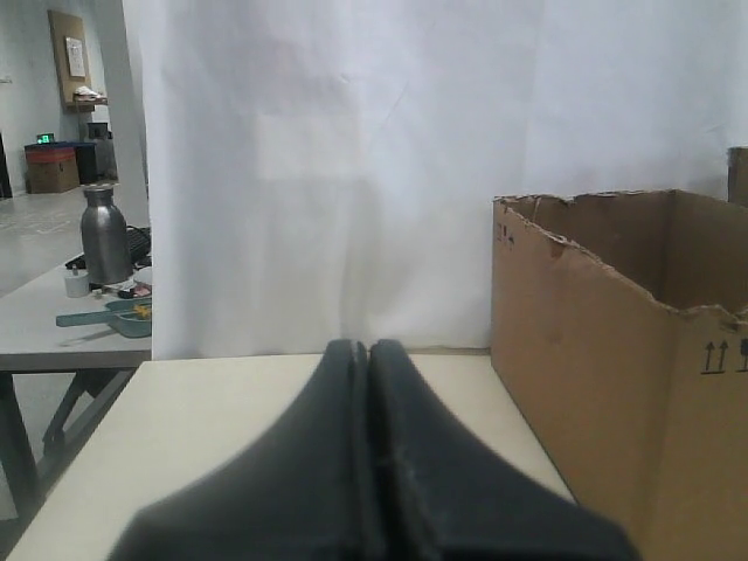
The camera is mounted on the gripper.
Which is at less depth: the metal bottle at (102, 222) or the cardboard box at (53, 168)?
the metal bottle
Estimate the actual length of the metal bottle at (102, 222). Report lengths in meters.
0.19 m
